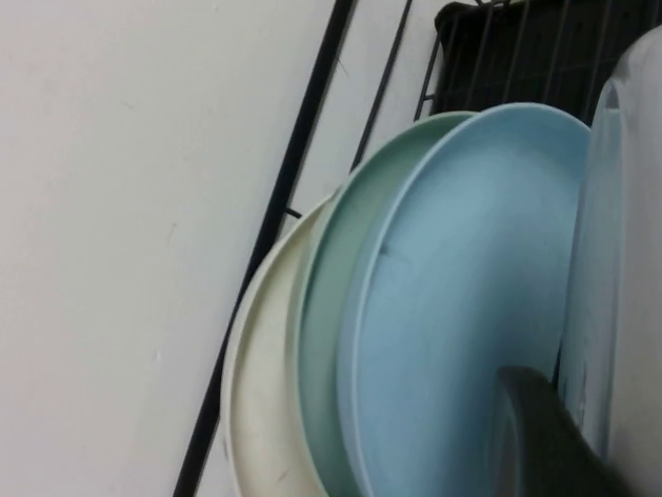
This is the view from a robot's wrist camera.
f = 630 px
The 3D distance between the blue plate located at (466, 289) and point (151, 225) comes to seventeen centimetres.
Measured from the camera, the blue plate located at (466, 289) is twenty-four centimetres away.
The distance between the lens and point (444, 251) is twenty-four centimetres.
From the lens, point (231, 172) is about thirty-six centimetres away.
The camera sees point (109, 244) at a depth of thirty-two centimetres.
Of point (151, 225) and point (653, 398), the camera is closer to point (653, 398).
